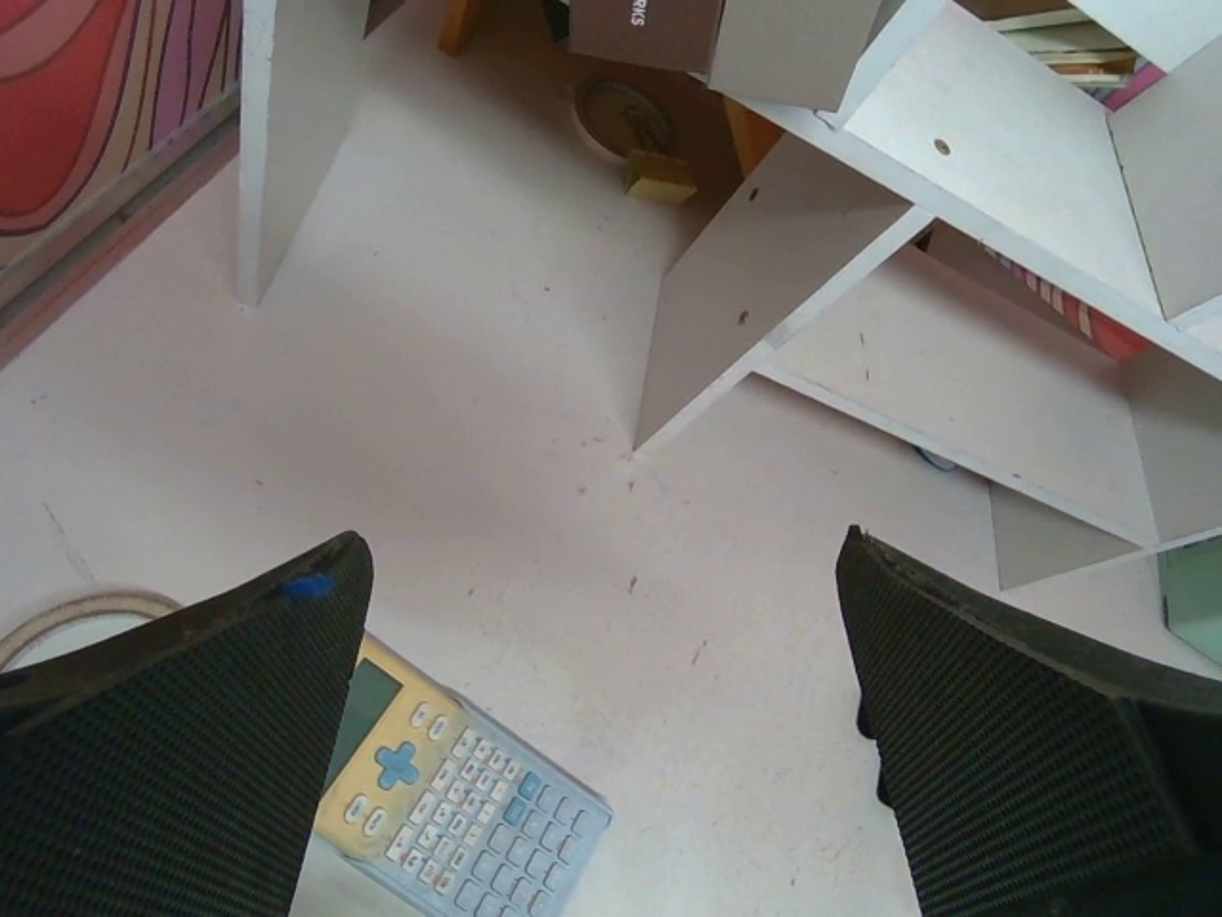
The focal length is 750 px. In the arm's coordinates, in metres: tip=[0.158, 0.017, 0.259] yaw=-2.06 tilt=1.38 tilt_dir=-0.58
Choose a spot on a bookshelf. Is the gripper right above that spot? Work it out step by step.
Bookshelf: at (804, 287)
Where the gripper would land: (383, 714)
Error right in the image ~ 0.137 m
Error up in the image ~ 0.176 m
Image right, in the arm's axes = (cos(yaw), sin(yaw)) = (cos(-2.06), sin(-2.06)) = (-0.470, -0.883)
Image up, in the arm's axes = (-sin(yaw), cos(yaw)) = (0.883, -0.470)
Move = error right * image right + error up * image up = 0.137 * (-0.470, -0.883) + 0.176 * (0.883, -0.470) = (0.091, -0.204) m
Target = tip + move = (0.158, 0.017) + (0.091, -0.204) = (0.249, -0.187) m
Distance to move = sqrt(0.091**2 + (-0.204)**2) = 0.223 m
Lined up (within 0.02 m)? 0.223 >= 0.02, so no
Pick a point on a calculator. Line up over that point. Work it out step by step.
Calculator: at (443, 807)
Where the gripper would land: (383, 714)
Error right in the image ~ 0.031 m
Error up in the image ~ -0.038 m
Image right, in the arm's axes = (cos(yaw), sin(yaw)) = (cos(-2.06), sin(-2.06)) = (-0.470, -0.883)
Image up, in the arm's axes = (-sin(yaw), cos(yaw)) = (0.883, -0.470)
Move = error right * image right + error up * image up = 0.031 * (-0.470, -0.883) + (-0.038) * (0.883, -0.470) = (-0.048, -0.010) m
Target = tip + move = (0.158, 0.017) + (-0.048, -0.010) = (0.110, 0.007) m
Distance to move = sqrt((-0.048)**2 + (-0.010)**2) = 0.049 m
Lined up before moving (within 0.02 m)? 0.049 >= 0.02, so no
